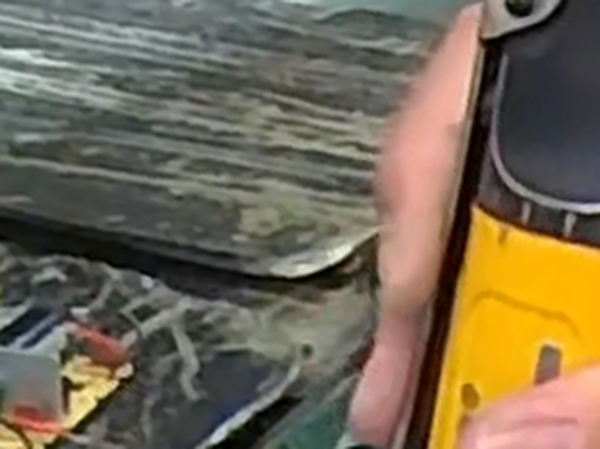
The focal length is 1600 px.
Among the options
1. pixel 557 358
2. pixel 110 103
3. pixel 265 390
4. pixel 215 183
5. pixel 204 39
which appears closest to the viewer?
pixel 557 358

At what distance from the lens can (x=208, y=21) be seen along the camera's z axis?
0.891 meters

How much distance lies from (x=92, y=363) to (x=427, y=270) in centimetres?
28.5

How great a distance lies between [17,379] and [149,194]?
0.166 meters

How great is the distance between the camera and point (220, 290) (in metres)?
0.561

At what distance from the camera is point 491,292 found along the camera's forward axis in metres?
0.206

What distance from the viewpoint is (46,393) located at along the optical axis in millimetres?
466

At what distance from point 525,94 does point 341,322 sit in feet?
1.150

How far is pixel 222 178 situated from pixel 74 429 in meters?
0.193

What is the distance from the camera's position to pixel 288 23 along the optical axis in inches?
35.26

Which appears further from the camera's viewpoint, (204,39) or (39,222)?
(204,39)

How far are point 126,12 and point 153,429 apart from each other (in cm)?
47.3

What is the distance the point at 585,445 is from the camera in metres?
0.191

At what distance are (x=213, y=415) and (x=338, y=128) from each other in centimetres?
26.1

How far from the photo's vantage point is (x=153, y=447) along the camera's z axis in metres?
0.454

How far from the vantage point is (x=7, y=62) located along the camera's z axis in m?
0.786

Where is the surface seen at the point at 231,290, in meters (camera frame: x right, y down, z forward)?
(-0.024, 0.023, 0.561)

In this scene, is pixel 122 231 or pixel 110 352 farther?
pixel 122 231

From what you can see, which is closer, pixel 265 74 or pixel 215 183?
pixel 215 183

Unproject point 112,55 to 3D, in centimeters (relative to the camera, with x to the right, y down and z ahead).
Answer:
(-9.4, -8.5, 81.5)

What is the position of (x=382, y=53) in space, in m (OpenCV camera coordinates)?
(0.043, -0.090, 0.842)

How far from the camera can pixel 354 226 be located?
59.3cm

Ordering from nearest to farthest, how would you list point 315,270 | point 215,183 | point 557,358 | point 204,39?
point 557,358
point 315,270
point 215,183
point 204,39
